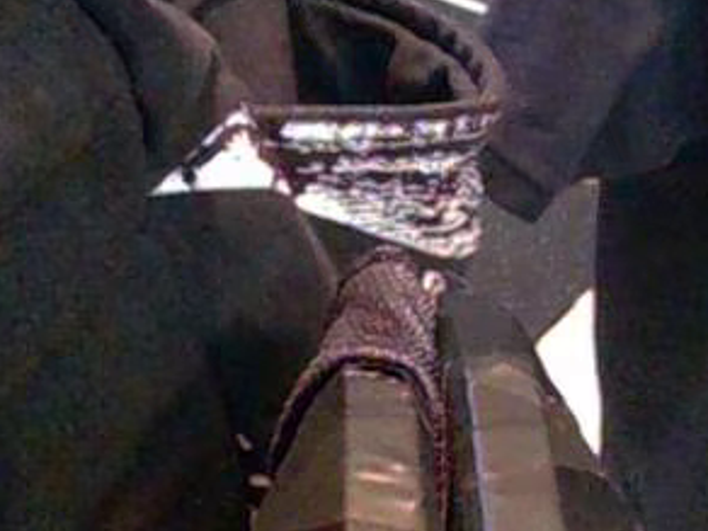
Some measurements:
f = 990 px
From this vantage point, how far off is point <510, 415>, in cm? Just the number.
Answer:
7.2
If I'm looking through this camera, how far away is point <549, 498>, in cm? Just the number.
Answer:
6.7
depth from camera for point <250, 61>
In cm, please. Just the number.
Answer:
14.9
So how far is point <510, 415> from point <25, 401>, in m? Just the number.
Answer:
0.051
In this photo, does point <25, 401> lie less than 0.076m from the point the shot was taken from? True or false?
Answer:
False.
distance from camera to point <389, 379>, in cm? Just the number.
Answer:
7.7
